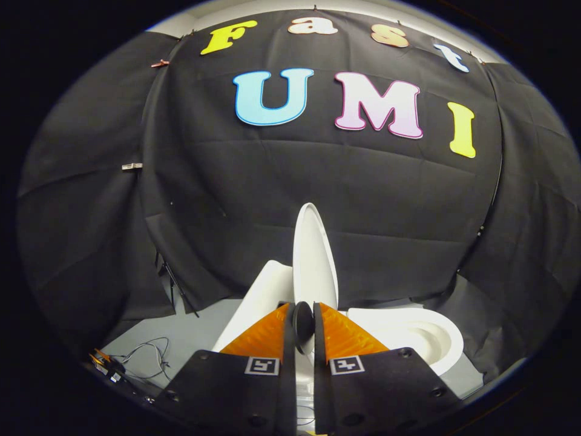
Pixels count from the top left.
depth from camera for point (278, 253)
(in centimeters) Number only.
95.5
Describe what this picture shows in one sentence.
A fisheye view shows a gripper with orange and black fingers in front of white objects, with a black curtain behind them carrying colorful letters that spell "Fast UMI".
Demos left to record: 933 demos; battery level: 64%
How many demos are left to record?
There are 933 demos left to record.
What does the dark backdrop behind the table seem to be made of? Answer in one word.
Fabric
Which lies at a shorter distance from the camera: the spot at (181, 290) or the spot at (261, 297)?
spot at (261, 297)
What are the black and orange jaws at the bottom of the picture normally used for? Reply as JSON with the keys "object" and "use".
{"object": "gripper jaws", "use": "grasping and holding objects"}
